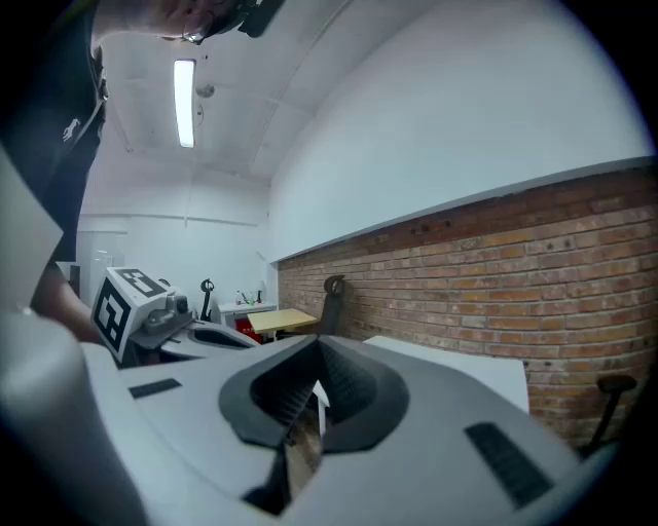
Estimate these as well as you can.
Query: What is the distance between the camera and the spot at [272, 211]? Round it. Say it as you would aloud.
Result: two hundred thirty-seven centimetres
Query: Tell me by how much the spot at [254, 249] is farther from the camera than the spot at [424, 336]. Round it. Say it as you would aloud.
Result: one hundred sixty-nine centimetres
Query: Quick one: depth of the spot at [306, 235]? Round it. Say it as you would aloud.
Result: one hundred forty-four centimetres
